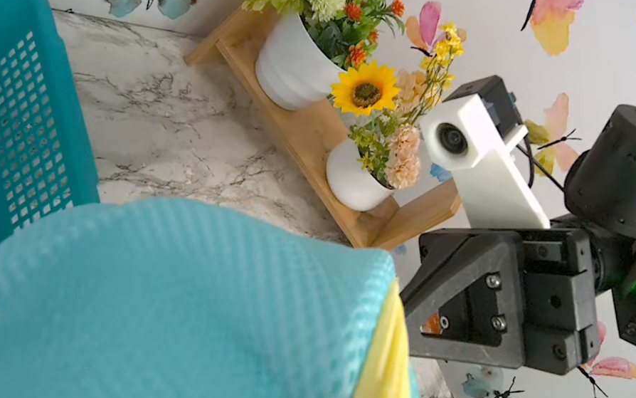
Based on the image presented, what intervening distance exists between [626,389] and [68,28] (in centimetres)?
89.6

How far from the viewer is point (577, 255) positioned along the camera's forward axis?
0.744ft

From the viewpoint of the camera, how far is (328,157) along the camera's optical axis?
0.683m

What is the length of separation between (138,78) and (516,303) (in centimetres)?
54.9

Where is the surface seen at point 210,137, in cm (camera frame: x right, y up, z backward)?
(-14.7, 8.1, -67.7)

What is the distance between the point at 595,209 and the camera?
270 mm

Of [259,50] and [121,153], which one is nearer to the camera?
[121,153]

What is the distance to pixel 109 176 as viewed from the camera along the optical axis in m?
0.545

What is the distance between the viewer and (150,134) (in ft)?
1.991

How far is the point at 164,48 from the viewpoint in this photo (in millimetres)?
686

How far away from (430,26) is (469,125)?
0.641m

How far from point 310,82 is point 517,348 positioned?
18.08 inches

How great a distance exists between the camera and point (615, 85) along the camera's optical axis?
0.651m

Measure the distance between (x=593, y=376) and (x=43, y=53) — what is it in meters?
0.821

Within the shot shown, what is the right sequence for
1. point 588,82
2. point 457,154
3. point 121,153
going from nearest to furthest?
point 457,154 < point 121,153 < point 588,82

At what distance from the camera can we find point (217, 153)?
670 millimetres

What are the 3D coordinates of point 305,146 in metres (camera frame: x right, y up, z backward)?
(-0.015, 0.071, -0.693)

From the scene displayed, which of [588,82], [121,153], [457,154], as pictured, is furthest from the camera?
[588,82]

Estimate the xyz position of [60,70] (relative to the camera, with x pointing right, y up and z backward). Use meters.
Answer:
(-0.222, 0.105, -0.432)

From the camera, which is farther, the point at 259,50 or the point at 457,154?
the point at 259,50

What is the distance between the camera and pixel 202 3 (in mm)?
705
